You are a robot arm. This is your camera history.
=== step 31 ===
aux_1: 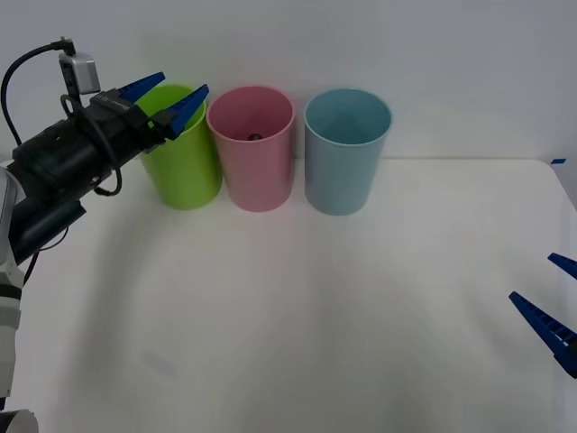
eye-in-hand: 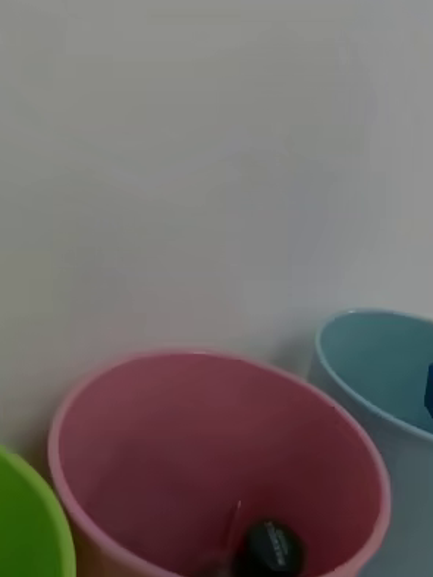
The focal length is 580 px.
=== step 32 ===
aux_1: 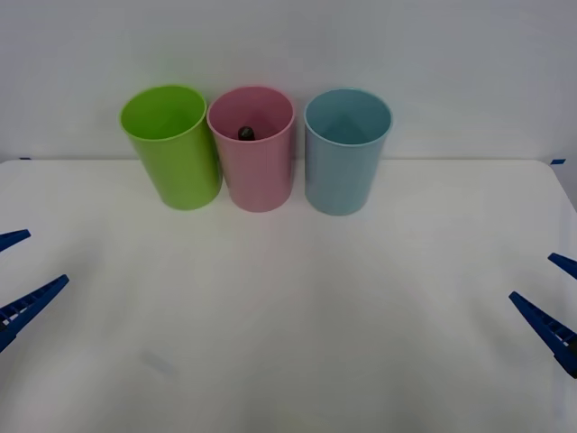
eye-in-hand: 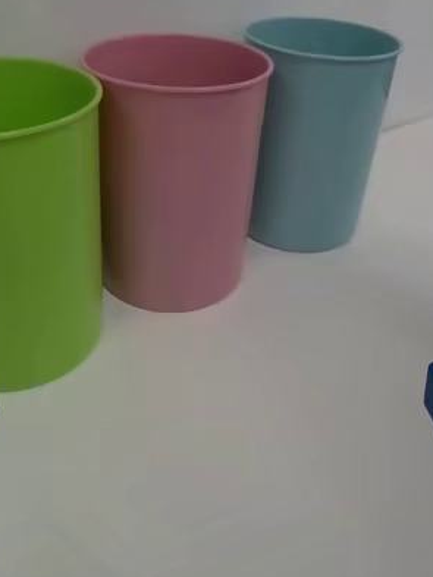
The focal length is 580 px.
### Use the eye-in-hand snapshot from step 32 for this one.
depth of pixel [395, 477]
429 millimetres

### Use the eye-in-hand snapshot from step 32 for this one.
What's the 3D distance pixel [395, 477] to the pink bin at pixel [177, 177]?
279 millimetres

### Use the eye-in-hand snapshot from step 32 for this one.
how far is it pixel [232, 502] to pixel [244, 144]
276 millimetres

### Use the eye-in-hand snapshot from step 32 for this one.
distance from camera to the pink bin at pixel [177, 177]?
466 millimetres

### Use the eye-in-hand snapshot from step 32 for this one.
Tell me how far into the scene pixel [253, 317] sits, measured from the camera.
562 millimetres

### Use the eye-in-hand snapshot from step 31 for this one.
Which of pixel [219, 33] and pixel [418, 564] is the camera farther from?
pixel [418, 564]

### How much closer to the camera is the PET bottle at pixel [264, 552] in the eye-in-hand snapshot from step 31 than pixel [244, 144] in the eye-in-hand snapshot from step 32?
140 millimetres

